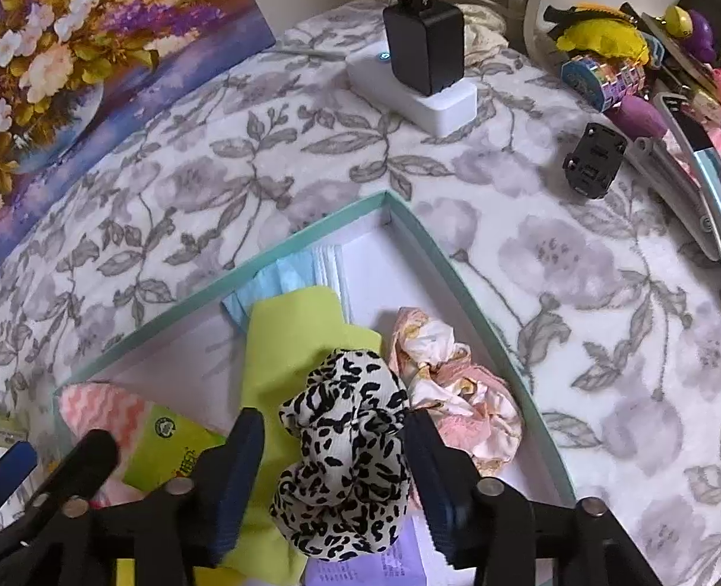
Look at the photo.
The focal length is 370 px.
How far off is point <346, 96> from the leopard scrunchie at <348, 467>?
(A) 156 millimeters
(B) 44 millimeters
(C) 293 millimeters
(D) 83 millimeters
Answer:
(C)
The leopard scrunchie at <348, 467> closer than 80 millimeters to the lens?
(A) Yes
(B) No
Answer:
(B)
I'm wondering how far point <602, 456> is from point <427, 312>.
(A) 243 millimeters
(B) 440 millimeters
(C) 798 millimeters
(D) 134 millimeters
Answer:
(D)
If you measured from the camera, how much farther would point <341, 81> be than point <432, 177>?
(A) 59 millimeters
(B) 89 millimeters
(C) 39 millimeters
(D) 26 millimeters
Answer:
(A)
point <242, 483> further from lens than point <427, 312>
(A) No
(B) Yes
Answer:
(A)
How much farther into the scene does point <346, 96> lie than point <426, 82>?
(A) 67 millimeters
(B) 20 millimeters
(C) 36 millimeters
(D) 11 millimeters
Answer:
(A)
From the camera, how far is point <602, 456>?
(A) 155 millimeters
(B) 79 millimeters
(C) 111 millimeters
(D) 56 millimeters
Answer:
(A)
